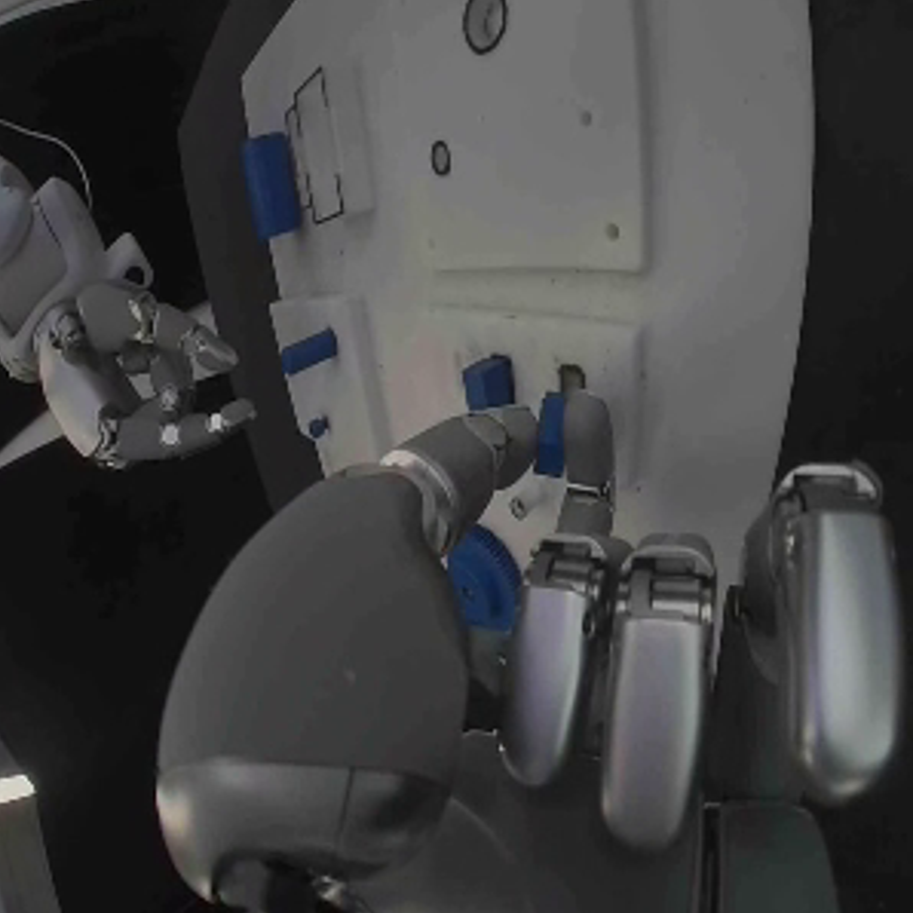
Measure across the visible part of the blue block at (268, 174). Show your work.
Physical size ≈ 5.7 cm
Edges: (261, 135), (281, 234)
Apparent size = √((281 - 261)² + (234 - 135)²) = 101 px
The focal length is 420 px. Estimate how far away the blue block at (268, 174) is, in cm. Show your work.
Depth = focal length × physical size / apparent size = 420 × 5.7 / 101 = 23.7 cm
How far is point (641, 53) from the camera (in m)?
0.089
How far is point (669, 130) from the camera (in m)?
0.096
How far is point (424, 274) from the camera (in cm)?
19.3
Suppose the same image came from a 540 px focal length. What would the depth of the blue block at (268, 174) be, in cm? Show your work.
Depth = focal length × physical size / apparent size = 540 × 5.7 / 101 = 30.5 cm
